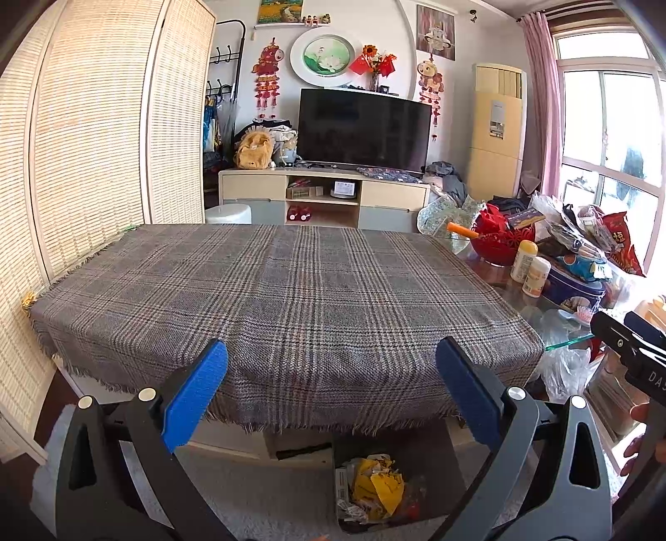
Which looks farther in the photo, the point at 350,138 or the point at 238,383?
the point at 350,138

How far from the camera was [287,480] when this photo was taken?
0.404 metres

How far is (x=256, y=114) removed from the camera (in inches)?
73.31

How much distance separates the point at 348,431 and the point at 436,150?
91.65 inches

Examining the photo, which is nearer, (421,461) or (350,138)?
(421,461)

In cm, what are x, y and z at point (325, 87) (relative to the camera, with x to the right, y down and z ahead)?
(-6.9, -152.4, 177.1)

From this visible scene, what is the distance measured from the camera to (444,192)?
181.8cm

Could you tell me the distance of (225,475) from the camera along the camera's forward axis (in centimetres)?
38.5

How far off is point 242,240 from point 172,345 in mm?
376

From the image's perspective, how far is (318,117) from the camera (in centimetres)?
178.7

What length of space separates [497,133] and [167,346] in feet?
7.519

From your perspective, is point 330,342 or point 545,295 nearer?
point 330,342

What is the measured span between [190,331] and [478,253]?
0.700 metres

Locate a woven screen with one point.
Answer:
(83, 146)

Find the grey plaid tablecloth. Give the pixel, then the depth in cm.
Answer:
[283, 300], 39.0 cm

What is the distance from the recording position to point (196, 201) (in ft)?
3.874

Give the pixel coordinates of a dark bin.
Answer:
(433, 479)

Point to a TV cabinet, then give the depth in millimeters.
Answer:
[325, 200], 1733 millimeters

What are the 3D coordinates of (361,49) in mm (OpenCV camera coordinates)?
(241, -1884, 1604)

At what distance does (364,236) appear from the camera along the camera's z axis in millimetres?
693

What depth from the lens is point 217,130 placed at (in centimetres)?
179.2
